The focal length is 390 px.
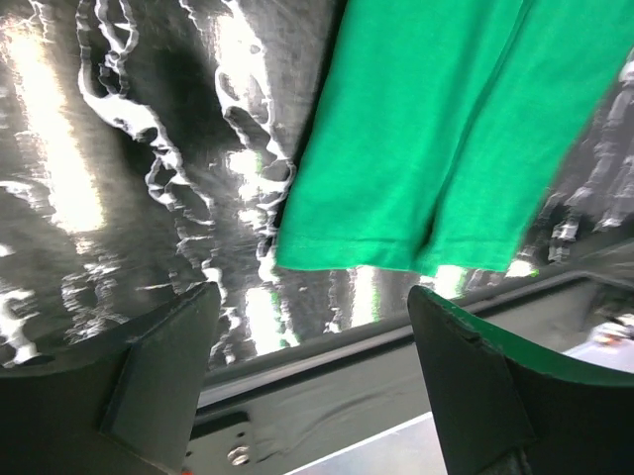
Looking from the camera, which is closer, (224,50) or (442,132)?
(224,50)

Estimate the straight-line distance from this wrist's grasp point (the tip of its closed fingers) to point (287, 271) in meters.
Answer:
0.101

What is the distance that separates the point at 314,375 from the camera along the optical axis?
315 mm

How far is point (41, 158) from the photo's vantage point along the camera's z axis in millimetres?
163

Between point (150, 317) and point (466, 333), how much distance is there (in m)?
0.081

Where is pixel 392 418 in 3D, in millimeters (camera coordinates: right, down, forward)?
(77, 184, 398)

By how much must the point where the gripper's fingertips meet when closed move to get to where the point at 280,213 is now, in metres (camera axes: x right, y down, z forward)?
(-0.020, -0.035, 0.075)

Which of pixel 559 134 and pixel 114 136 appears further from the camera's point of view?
pixel 559 134

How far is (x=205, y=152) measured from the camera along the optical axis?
18.9 cm

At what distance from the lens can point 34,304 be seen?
193 millimetres

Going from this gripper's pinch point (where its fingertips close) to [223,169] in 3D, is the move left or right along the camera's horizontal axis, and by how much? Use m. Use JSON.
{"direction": "left", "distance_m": 0.047}

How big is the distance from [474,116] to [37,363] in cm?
24.7

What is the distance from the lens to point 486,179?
0.899ft

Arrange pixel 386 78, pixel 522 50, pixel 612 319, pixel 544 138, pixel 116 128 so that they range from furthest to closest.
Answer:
pixel 612 319
pixel 544 138
pixel 522 50
pixel 386 78
pixel 116 128

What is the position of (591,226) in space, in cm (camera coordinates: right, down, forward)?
(26.6, -1.5, 37.2)

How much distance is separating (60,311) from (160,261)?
0.056m

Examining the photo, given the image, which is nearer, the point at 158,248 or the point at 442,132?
the point at 158,248

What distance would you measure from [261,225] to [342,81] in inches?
3.51

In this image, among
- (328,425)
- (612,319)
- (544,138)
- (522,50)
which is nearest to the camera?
(522,50)

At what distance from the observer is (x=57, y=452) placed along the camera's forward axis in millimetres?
60

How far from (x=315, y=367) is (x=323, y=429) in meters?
0.083

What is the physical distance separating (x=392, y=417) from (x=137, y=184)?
1.116 feet

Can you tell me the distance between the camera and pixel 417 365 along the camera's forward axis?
36.8cm

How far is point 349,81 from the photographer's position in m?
0.193

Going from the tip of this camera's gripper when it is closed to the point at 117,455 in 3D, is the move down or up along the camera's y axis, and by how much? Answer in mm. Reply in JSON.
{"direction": "down", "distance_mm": 22}

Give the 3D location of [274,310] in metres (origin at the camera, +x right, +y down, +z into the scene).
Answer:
(-0.029, 0.047, 0.261)

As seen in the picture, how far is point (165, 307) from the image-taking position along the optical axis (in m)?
0.111
